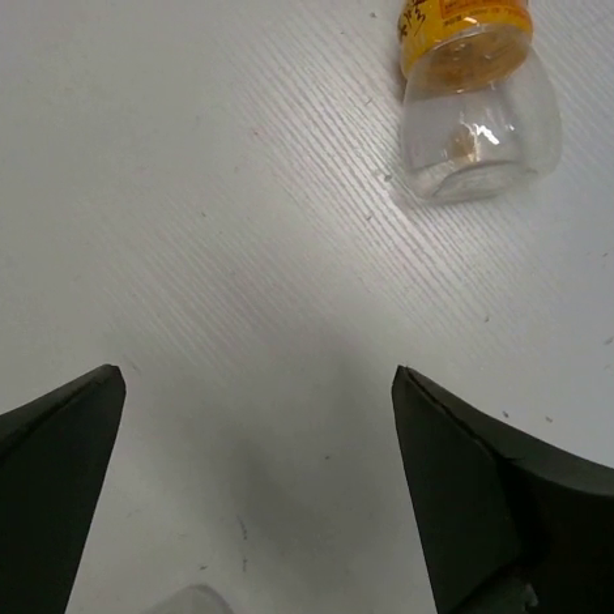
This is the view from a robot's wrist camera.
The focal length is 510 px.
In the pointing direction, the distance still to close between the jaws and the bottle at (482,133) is 12.5 cm.
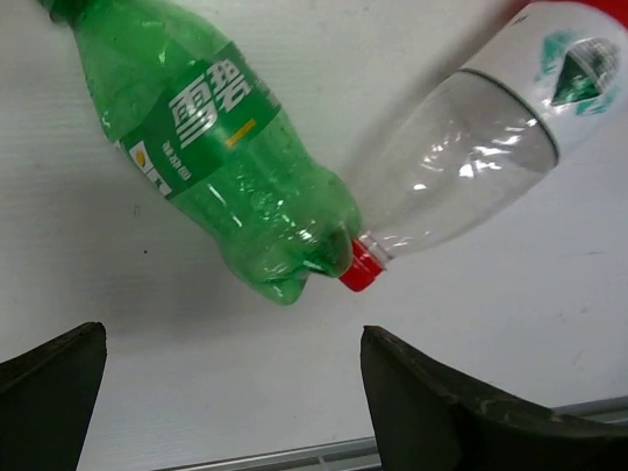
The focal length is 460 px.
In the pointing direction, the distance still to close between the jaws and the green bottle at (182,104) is 6.0 cm.
